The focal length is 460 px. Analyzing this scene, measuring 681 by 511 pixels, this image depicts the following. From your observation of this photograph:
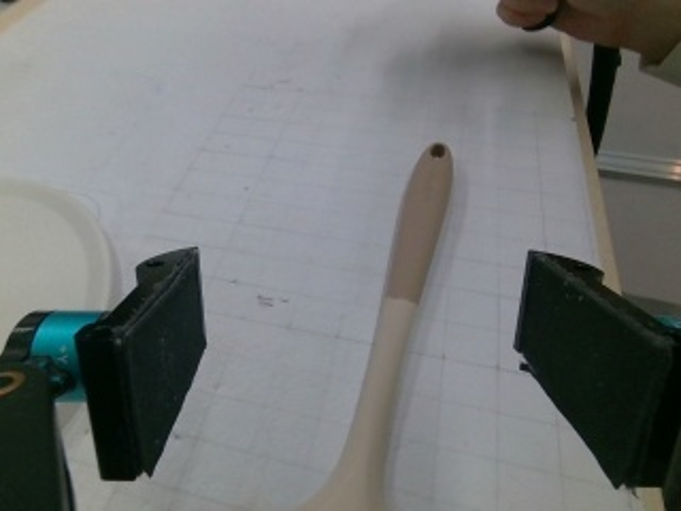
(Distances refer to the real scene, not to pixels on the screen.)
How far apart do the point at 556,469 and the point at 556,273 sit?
0.409ft

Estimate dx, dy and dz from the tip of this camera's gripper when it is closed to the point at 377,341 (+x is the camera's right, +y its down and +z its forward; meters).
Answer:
(0.013, 0.032, 0.100)

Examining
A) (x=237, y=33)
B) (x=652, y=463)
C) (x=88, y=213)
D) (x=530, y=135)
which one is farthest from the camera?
(x=237, y=33)

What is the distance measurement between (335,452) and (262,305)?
0.255 feet

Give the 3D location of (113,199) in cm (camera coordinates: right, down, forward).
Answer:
(-13.8, -3.4, 27.4)

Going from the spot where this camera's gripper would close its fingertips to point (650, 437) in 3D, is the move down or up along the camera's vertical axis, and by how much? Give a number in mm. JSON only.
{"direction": "down", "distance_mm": 20}

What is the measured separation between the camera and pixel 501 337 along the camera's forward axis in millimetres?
217

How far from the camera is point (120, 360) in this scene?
0.067 meters

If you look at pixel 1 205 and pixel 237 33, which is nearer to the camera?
pixel 1 205

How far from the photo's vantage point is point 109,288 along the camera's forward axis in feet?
0.726

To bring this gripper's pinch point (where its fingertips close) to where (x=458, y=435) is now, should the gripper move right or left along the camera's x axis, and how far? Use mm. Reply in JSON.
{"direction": "right", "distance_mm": 44}

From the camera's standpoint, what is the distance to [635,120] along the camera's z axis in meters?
1.331

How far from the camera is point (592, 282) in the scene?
88 mm

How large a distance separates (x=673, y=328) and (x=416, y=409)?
5.36 inches

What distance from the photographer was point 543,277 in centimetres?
9.7

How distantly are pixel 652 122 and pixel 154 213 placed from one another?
147.5 cm

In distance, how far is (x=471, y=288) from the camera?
9.19 inches

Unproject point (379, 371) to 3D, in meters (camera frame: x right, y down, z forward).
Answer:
(0.017, 0.051, 0.204)

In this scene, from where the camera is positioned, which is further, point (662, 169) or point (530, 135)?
point (662, 169)

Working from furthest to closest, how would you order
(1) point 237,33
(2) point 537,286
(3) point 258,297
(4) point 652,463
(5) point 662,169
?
(5) point 662,169 → (1) point 237,33 → (3) point 258,297 → (2) point 537,286 → (4) point 652,463

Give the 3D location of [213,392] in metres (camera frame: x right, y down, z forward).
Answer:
(-0.056, 0.060, 0.199)

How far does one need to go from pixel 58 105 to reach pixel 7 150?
55mm

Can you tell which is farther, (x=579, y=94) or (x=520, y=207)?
(x=579, y=94)

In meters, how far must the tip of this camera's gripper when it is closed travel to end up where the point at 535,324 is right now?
0.041

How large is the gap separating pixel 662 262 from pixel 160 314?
1307mm

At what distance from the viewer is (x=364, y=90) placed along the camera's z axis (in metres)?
0.344

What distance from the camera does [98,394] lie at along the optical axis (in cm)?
6.8
